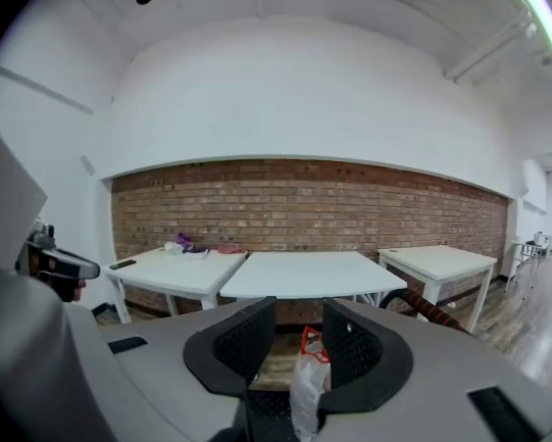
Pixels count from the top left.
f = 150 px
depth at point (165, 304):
50.1 in
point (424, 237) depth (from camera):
39.2 in
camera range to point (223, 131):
38.2 in
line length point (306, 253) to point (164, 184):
51.3 in
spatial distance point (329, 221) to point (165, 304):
67.2 in
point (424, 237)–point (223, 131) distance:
72.5 in
